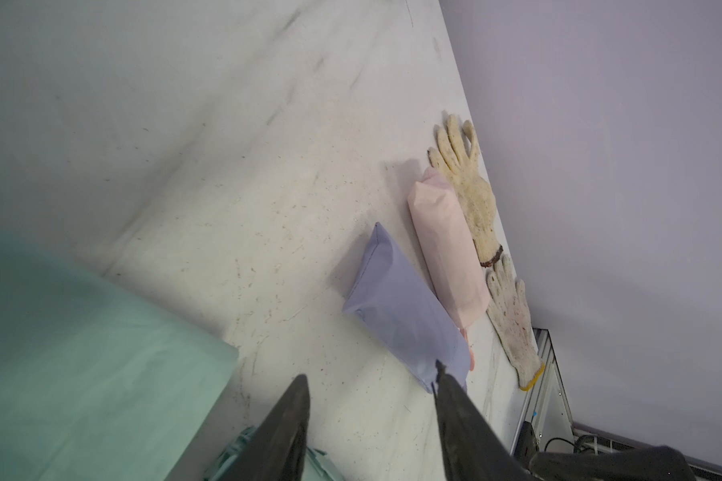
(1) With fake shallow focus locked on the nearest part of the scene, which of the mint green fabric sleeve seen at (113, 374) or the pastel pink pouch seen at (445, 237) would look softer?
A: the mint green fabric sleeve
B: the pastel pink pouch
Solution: B
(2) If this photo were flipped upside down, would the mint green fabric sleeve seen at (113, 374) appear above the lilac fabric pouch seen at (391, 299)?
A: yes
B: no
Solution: A
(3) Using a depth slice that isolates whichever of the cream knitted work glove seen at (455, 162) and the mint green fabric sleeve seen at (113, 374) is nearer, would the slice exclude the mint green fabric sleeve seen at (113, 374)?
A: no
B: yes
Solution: A
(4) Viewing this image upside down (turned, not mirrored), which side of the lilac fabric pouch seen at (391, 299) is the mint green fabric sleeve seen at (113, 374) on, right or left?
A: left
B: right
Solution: B
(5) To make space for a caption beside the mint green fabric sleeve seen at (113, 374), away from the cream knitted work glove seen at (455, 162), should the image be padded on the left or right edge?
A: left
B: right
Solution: A
